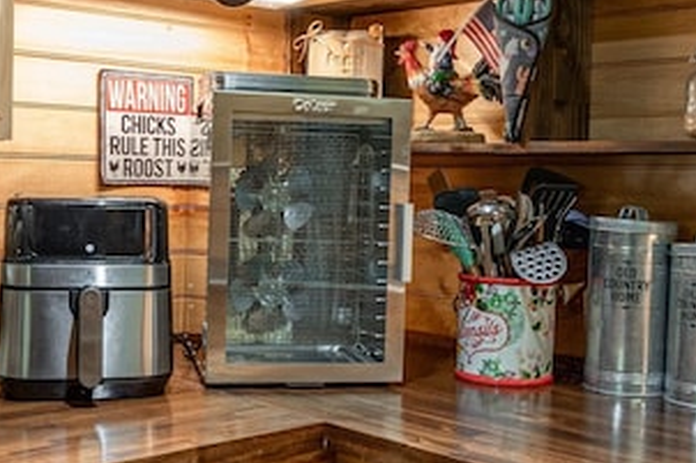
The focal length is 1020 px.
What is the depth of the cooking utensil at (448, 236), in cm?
182.5
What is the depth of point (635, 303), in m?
1.73
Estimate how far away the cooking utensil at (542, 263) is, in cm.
179.3
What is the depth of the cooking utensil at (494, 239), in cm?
180.0
